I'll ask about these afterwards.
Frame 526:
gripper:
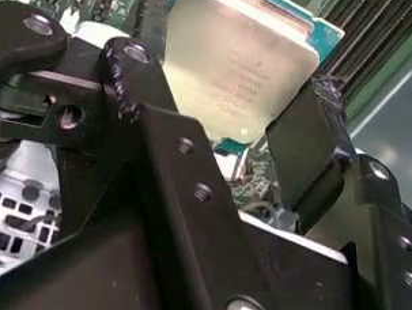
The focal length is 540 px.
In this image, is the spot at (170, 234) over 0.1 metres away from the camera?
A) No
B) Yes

A) No

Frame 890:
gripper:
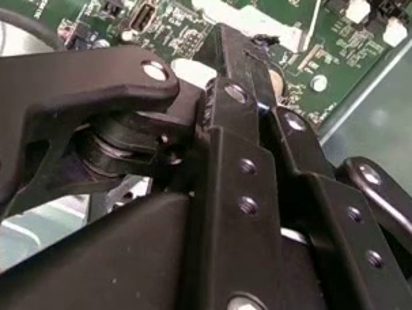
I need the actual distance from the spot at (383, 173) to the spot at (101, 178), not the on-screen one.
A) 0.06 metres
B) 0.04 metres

A) 0.06 metres

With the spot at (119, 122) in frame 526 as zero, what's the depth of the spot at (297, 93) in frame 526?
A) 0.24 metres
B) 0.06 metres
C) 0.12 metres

B) 0.06 metres

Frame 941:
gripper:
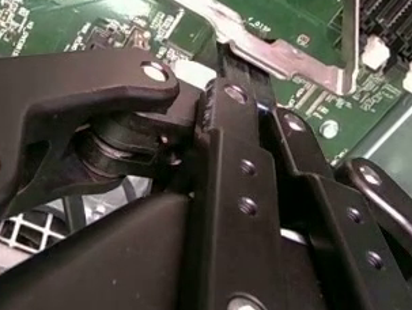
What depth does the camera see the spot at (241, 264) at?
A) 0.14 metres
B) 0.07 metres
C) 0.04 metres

B) 0.07 metres

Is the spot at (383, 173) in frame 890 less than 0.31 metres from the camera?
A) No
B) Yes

B) Yes

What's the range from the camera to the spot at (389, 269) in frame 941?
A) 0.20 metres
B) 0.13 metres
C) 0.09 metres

C) 0.09 metres

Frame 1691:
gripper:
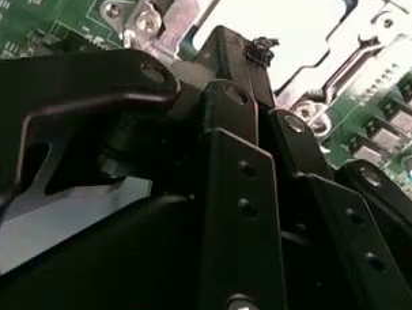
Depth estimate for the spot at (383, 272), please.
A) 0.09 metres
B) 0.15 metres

A) 0.09 metres

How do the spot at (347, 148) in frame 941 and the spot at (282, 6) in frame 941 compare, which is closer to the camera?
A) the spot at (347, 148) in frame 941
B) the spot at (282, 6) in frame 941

B) the spot at (282, 6) in frame 941

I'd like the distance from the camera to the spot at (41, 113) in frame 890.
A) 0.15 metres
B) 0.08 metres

B) 0.08 metres

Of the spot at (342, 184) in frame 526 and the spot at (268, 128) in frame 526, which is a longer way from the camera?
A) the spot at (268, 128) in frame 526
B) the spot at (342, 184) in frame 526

A) the spot at (268, 128) in frame 526

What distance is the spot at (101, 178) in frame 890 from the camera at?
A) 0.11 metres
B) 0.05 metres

A) 0.11 metres

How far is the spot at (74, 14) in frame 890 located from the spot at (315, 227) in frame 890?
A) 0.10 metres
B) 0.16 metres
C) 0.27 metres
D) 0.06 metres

B) 0.16 metres

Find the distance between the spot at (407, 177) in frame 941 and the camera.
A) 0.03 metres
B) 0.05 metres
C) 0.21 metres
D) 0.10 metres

C) 0.21 metres

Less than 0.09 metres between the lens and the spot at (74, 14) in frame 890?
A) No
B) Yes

A) No

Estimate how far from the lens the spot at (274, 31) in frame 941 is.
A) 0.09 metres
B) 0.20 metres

B) 0.20 metres

